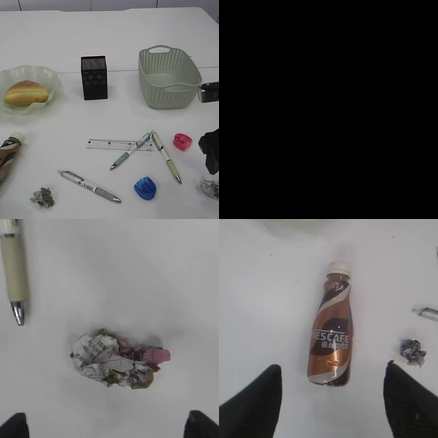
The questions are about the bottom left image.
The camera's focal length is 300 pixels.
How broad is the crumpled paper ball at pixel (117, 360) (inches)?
1.3 inches
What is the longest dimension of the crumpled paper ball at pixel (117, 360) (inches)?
2.3 inches
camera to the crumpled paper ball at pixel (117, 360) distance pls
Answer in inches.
7.6 inches
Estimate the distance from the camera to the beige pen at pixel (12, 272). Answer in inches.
7.3 inches
